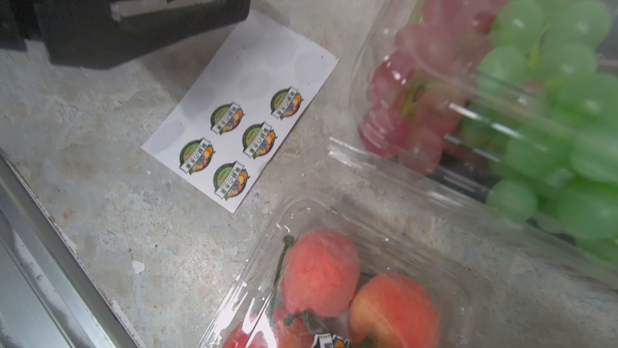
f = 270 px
The true width of the white sheet seen at <258, 62> is 74 millimeters.
In the depth comparison of the white sheet seen at <258, 62> and the grape box seen at <579, 123>, the closer one is the grape box.
A ruler laid along the white sheet seen at <258, 62> would read about 121 millimeters.
A string stretched from the grape box seen at <579, 123> to the white sheet seen at <258, 62> would measure 177 millimeters.
